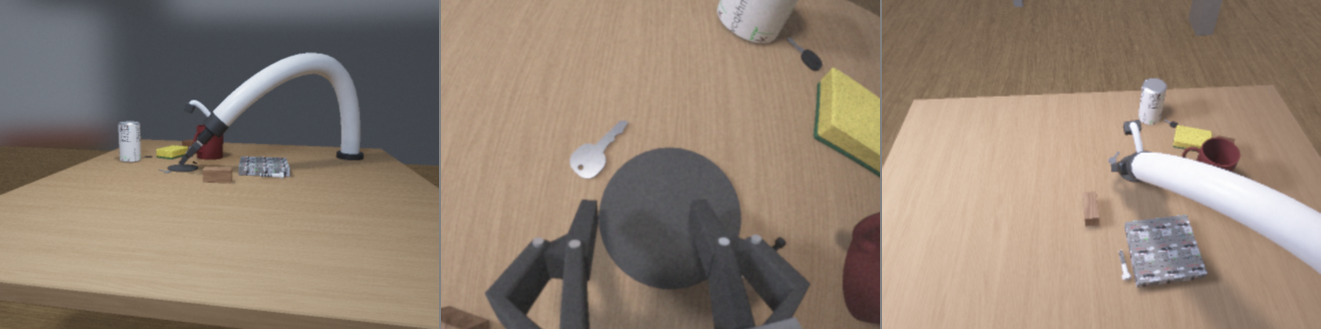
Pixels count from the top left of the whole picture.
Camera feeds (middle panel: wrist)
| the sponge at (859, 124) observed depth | 174 mm |
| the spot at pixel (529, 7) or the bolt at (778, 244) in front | The bolt at (778, 244) |
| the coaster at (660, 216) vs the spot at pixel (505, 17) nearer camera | The coaster at (660, 216) |
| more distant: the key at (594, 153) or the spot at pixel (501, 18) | The spot at pixel (501, 18) |
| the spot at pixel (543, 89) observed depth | 183 mm |
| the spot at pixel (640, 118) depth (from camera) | 184 mm |
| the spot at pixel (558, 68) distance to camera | 190 mm |
